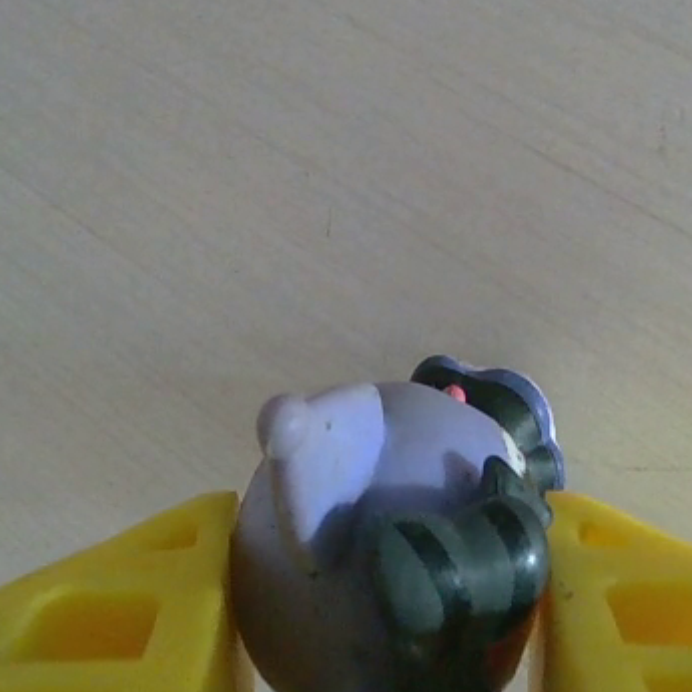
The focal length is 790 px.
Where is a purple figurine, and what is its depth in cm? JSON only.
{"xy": [390, 544], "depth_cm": 6.9}
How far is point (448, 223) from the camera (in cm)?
12.1
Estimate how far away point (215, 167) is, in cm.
13.5
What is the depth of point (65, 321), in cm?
14.7
